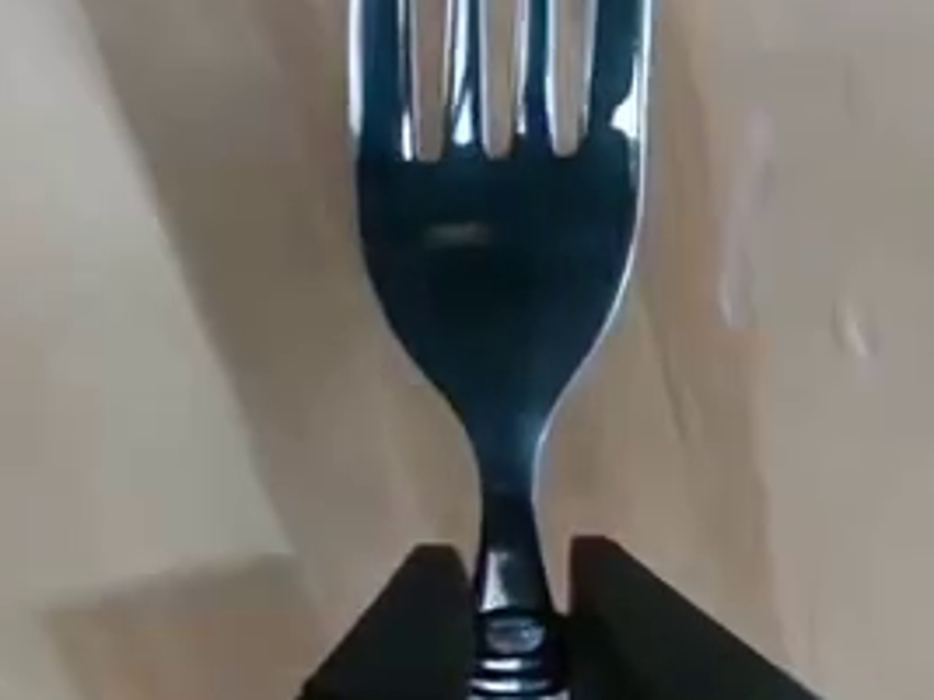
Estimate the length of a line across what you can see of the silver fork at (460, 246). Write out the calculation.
Actual size ≈ 2.4 cm
Edges: (365, 246), (631, 246)
Apparent size = 631 - 365 = 266 px
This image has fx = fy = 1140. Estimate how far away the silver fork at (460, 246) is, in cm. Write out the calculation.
Depth = focal length * actual size / apparent size = 1140 * 2.4 / 266 = 10.3 cm
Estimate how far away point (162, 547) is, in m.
0.13
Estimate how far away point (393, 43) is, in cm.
10.1
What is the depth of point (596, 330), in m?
0.10
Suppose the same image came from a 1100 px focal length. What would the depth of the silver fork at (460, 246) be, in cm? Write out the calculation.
Depth = focal length * actual size / apparent size = 1100 * 2.4 / 266 = 9.9 cm
